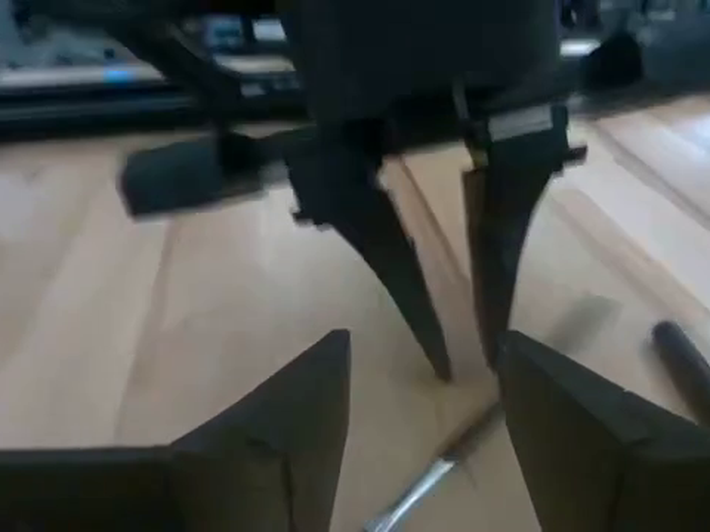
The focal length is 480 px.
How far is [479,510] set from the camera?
0.131 meters

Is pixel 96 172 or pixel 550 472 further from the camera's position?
pixel 96 172

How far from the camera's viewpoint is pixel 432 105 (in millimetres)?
128

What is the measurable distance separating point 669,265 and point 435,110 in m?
0.155

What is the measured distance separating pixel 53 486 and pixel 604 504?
0.065 m

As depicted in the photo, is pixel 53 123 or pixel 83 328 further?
pixel 53 123

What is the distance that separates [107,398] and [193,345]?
33 millimetres

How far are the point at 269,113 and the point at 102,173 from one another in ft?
0.393

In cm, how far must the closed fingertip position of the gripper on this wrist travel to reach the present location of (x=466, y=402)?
6.1

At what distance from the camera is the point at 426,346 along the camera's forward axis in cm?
15.5

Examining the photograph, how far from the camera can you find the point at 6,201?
27.6 cm

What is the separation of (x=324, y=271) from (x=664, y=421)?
0.542 ft

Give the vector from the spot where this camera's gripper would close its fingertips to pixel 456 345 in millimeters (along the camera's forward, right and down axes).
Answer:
(70, 21, 11)

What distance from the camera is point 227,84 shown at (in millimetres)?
343

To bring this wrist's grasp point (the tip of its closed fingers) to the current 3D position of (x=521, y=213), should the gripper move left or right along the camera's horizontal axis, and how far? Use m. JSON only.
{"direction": "right", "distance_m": 0.032}

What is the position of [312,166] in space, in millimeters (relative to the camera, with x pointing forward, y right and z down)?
(135, -12, -28)

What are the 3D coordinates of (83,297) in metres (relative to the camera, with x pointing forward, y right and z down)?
(0.209, -0.114, 0.013)

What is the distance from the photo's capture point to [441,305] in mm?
196

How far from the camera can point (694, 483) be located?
4.8 cm

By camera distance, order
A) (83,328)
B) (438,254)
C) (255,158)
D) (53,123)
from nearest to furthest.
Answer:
(255,158) < (83,328) < (438,254) < (53,123)

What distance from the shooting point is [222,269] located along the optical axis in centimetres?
22.0

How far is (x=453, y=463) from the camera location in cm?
14.2

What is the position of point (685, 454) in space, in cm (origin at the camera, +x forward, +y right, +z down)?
(5.4, 3.9, 2.3)

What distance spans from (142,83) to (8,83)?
0.337ft

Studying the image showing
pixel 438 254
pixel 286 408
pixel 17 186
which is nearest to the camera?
pixel 286 408

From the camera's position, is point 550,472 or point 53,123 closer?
point 550,472

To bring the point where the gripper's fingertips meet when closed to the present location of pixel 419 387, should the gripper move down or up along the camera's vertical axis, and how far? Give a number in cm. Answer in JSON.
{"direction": "down", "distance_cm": 2.3}
